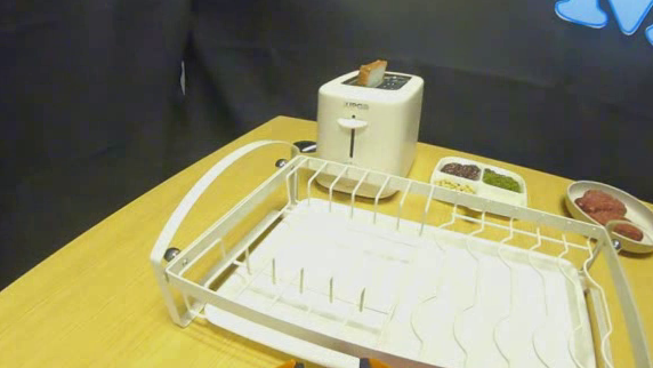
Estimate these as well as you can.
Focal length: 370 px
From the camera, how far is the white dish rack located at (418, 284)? roughly 34.8 centimetres
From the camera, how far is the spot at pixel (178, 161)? roughly 99.3 centimetres
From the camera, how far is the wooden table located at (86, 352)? roughly 23.8 centimetres
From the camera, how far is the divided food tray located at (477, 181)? roughly 56.5 centimetres
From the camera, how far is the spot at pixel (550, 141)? roughly 68.4 centimetres
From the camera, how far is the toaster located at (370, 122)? roughly 45.1 centimetres
